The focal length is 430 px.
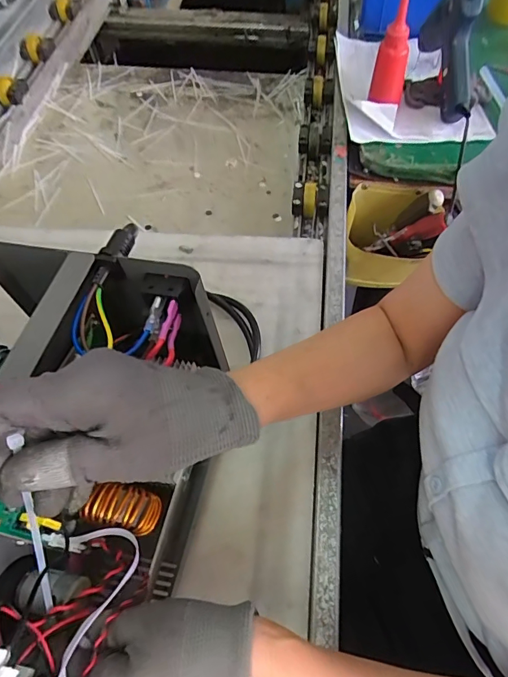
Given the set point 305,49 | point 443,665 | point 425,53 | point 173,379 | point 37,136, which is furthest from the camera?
point 305,49

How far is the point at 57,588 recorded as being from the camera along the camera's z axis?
27.6 cm

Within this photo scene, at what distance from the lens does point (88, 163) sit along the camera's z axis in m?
0.83

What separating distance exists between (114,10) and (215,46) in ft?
0.87

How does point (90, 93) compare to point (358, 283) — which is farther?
point (90, 93)

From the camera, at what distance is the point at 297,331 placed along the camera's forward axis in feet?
1.56

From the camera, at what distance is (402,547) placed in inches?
16.35

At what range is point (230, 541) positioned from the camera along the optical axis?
35.0 cm

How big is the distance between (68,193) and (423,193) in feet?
1.88

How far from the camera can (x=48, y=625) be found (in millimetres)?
245

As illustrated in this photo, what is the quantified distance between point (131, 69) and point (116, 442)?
1003 millimetres

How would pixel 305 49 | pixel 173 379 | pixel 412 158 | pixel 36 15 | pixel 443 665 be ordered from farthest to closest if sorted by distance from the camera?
pixel 305 49 → pixel 36 15 → pixel 412 158 → pixel 443 665 → pixel 173 379

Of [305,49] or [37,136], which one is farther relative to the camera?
[305,49]

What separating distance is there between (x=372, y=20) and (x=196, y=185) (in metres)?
0.44

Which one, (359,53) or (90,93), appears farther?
(90,93)

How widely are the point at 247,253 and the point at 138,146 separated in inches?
16.59

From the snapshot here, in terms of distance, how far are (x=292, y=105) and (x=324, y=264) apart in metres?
0.51

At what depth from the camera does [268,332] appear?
477mm

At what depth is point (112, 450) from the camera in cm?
21.0

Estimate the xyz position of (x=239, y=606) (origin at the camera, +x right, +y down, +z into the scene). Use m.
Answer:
(-0.009, 0.165, 0.243)

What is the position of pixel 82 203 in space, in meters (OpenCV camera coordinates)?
(-0.273, -0.209, 0.753)

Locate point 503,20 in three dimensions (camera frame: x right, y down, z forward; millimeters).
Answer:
(458, -571, 828)

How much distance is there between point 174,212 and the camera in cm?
73.8
